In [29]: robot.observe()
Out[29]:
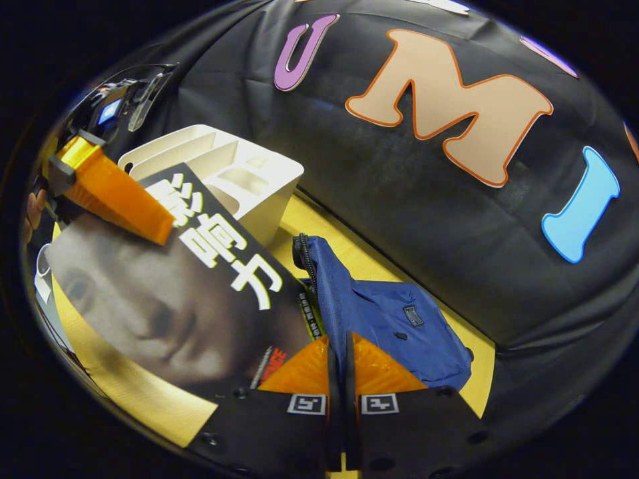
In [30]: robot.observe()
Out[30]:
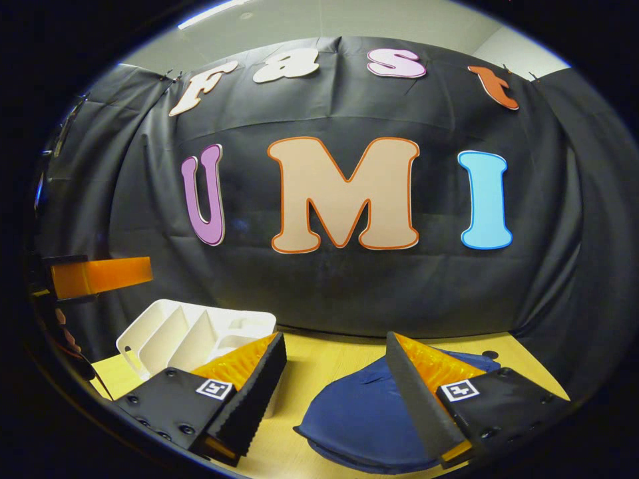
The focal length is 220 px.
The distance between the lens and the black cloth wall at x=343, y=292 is 55.9cm.
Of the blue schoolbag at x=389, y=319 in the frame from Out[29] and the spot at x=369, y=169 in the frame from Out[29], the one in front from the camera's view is the blue schoolbag at x=389, y=319 in the frame from Out[29].
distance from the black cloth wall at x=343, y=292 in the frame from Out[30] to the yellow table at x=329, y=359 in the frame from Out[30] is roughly 22.0cm
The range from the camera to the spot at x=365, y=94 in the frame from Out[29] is 33.9cm.
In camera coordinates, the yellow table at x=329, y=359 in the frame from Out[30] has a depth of 49.0cm.
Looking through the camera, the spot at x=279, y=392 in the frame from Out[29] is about 7.1cm away.
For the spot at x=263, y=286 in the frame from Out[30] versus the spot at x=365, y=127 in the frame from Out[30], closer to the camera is the spot at x=365, y=127 in the frame from Out[30].
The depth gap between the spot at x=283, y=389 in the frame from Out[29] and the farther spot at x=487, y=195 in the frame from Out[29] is 24.5cm.
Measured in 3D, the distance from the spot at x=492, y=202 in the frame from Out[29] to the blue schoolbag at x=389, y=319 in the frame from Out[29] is 33.5cm.
